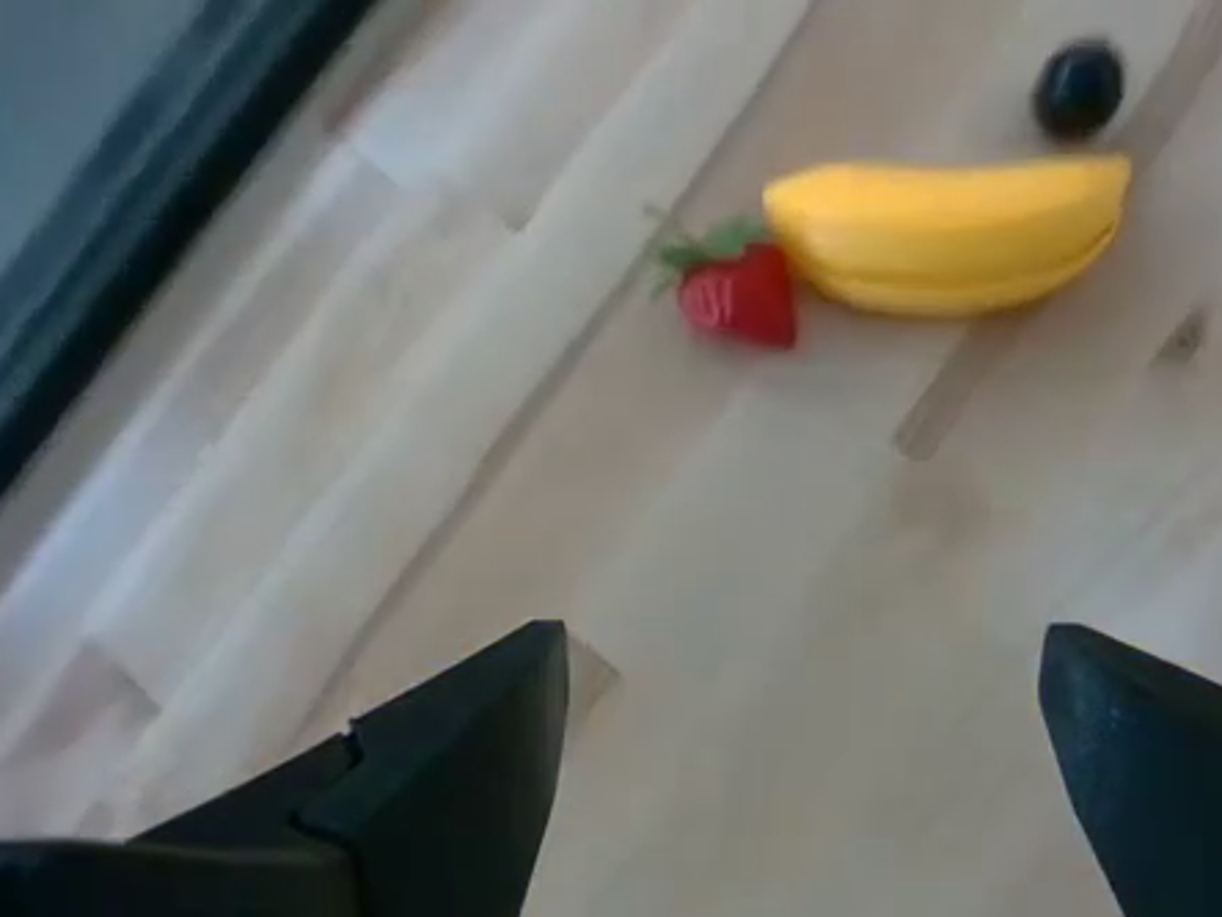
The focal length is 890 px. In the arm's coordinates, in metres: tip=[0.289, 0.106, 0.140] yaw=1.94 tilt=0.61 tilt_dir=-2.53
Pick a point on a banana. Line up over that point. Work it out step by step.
Banana: pixel (956, 227)
Going straight down, the gripper lands at: (849, 694)
Offset right in the picture ≈ 0.031 m
Offset up in the picture ≈ 0.111 m
Picture right, in the arm's axes = (cos(yaw), sin(yaw)) = (cos(1.94), sin(1.94)) = (-0.361, 0.933)
Picture up, in the arm's axes = (-sin(yaw), cos(yaw)) = (-0.933, -0.361)
Move = offset right × picture right + offset up × picture up = 0.031 × (-0.361, 0.933) + 0.111 × (-0.933, -0.361) = (-0.115, -0.011) m
Goal = tip + move = (0.289, 0.106) + (-0.115, -0.011) = (0.174, 0.095) m
Length of the move = √((-0.115)² + (-0.011)²) = 0.116 m
Lined up already (within 0.02 m)? 0.116 ≥ 0.02, so no
